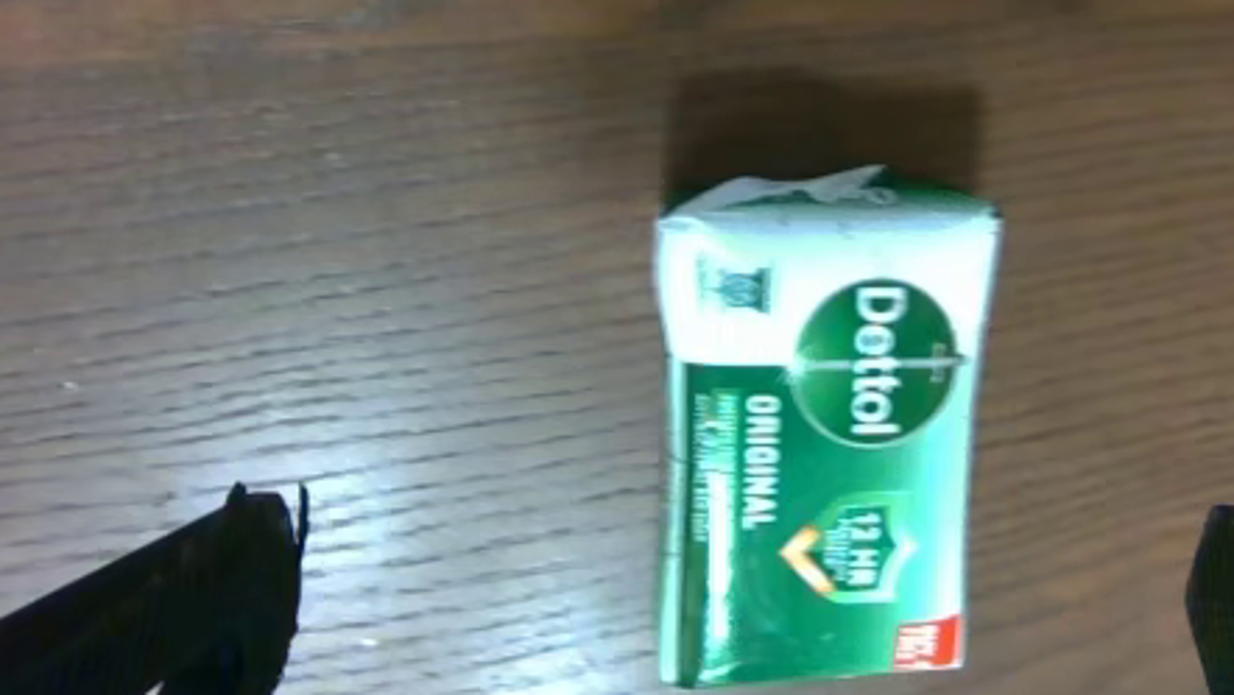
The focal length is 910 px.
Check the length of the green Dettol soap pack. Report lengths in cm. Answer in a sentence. It comes to about 8.7 cm.
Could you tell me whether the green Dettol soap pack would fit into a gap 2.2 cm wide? No
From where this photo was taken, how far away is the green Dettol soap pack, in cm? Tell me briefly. Close to 14.3 cm.
